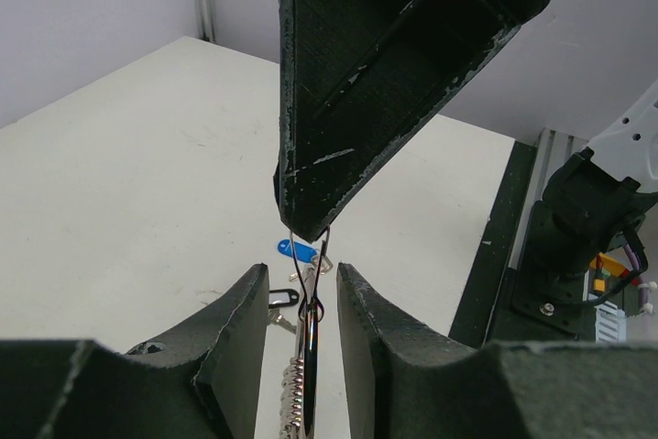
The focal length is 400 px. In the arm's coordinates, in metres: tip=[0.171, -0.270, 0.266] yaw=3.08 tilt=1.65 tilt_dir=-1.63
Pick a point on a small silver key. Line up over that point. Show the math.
Small silver key: at (276, 320)
Where the gripper would land: (304, 273)
Gap right in the image ≈ -0.022 m
Gap up in the image ≈ 0.122 m (measured in the arm's xy plane; from this camera angle, the point appears below the landing spot)
Image right, in the arm's axes = (cos(yaw), sin(yaw)) = (cos(3.08), sin(3.08)) = (-0.998, 0.062)
Image up, in the arm's axes = (-sin(yaw), cos(yaw)) = (-0.062, -0.998)
Move = gap right × image right + gap up × image up = -0.022 × (-0.998, 0.062) + 0.122 × (-0.062, -0.998) = (0.014, -0.123) m
Goal = tip + move = (0.171, -0.270) + (0.014, -0.123) = (0.185, -0.393) m
Distance to move = √(0.014² + (-0.123)²) = 0.124 m
Lined up before moving (within 0.02 m)? 0.124 ≥ 0.02, so no
